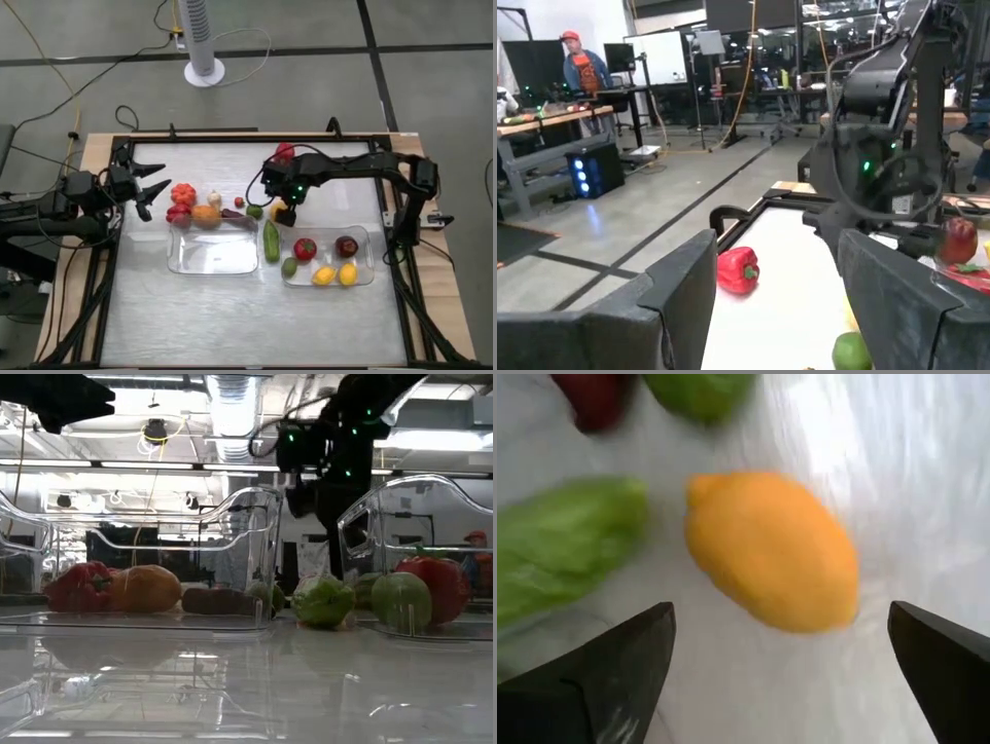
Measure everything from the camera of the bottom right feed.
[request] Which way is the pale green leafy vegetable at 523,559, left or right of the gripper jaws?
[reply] Left
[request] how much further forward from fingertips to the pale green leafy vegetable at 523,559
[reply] ~2.1 centimeters
